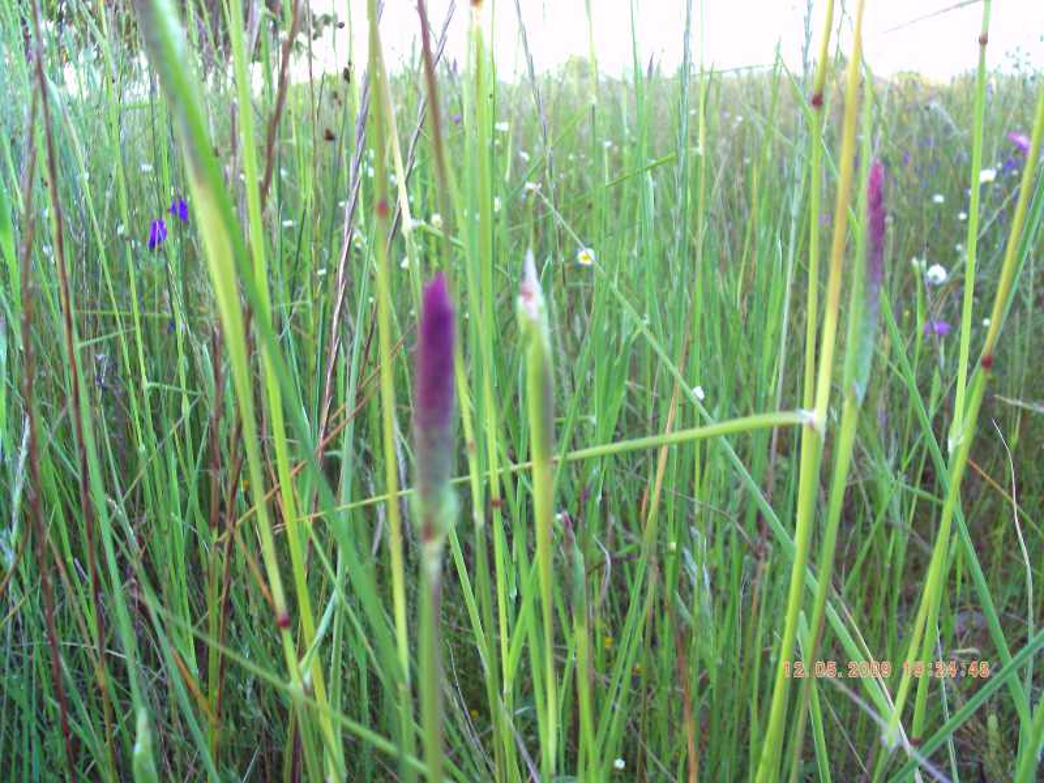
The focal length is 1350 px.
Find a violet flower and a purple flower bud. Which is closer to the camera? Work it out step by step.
Violet flower: at (435, 392), depth ≈ 19.4 cm
Purple flower bud: at (871, 278), depth ≈ 26.6 cm
Depths: 19.4 < 26.6
Answer: violet flower
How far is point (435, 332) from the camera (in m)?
0.190
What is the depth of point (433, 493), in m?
0.200
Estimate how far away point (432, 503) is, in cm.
20.0
